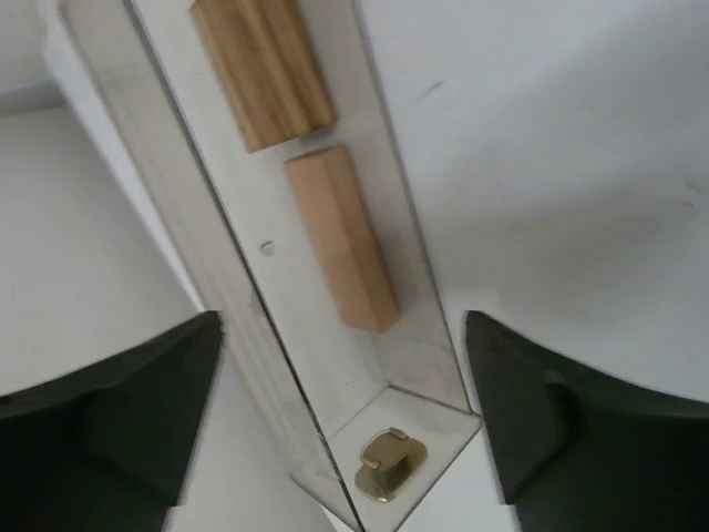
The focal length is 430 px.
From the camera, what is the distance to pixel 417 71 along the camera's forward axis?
0.474ft

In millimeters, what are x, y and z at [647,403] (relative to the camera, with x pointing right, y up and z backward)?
(46, -21, -68)

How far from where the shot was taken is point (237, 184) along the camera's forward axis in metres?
0.272

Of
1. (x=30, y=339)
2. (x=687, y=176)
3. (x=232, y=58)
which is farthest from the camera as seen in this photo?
(x=30, y=339)

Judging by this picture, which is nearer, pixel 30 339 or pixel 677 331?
pixel 677 331

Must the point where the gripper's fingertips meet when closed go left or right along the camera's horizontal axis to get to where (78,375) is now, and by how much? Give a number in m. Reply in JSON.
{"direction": "left", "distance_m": 0.053}

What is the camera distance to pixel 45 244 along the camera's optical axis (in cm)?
48.3

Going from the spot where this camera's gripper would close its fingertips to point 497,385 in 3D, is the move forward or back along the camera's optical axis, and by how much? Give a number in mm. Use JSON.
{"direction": "back", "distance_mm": 35}

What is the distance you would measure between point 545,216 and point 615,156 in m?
0.027

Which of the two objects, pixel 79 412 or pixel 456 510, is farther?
pixel 456 510

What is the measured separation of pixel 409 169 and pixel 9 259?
493 mm

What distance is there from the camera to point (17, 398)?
0.254 ft

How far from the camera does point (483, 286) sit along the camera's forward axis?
0.554ft

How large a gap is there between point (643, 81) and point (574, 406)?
0.263 feet

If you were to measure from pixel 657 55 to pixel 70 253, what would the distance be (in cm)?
56.3

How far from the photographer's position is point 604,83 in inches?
4.25

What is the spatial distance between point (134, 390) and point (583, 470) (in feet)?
0.290

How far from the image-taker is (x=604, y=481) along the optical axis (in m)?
0.066

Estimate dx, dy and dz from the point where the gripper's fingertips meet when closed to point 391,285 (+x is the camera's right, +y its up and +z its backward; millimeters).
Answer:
(22, 10, -60)

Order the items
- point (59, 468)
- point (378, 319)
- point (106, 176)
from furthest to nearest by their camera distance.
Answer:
point (106, 176) > point (378, 319) > point (59, 468)

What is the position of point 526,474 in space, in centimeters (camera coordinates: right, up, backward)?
(3.8, -4.5, -9.6)

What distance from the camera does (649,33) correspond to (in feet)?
0.319

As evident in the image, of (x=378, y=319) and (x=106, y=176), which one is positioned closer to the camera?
(x=378, y=319)

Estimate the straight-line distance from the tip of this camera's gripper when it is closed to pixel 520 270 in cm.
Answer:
6.5

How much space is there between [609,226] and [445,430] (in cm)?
14.4

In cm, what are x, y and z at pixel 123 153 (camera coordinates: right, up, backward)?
(-22.7, 11.5, -41.7)

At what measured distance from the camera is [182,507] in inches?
19.88
